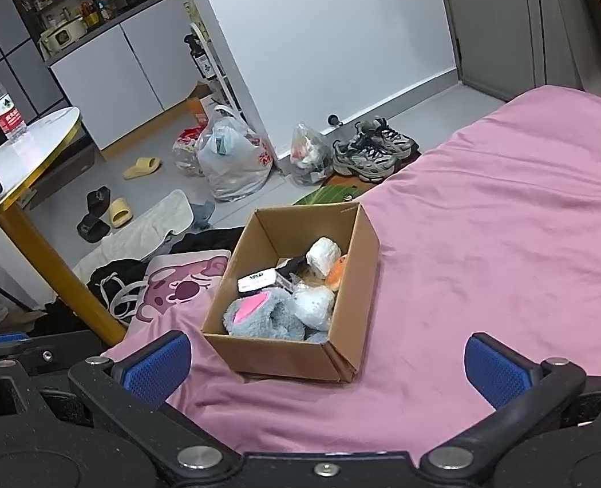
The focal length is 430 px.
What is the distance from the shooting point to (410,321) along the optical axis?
1.556 ft

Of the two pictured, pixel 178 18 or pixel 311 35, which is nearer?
pixel 311 35

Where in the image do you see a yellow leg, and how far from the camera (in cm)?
(60, 269), 95.2 cm

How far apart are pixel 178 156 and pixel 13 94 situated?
5.305 feet

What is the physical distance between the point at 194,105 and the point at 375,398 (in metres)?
1.724

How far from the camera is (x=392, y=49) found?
1506 mm

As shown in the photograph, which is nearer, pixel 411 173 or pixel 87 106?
pixel 411 173

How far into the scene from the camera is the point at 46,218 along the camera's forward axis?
2.196m

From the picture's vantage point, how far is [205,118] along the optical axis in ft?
6.160

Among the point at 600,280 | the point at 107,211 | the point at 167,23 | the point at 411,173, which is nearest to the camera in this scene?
the point at 600,280

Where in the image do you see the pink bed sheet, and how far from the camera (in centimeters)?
(572,227), 46.1 centimeters

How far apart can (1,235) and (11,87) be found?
1578mm

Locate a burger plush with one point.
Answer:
(336, 273)

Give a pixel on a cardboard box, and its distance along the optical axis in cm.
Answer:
[363, 267], 48.8 cm

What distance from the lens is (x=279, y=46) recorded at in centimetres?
134.5

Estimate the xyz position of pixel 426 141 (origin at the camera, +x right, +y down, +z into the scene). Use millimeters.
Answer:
(454, -375, 1476)

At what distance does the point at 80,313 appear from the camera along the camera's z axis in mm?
1021

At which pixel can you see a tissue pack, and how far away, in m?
(257, 280), 0.504 m

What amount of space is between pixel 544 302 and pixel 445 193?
23.5 centimetres

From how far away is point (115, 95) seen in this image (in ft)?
7.231

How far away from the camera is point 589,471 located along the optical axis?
0.045 metres

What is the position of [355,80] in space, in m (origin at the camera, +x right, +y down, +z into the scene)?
(0.202, -0.619, 1.526)
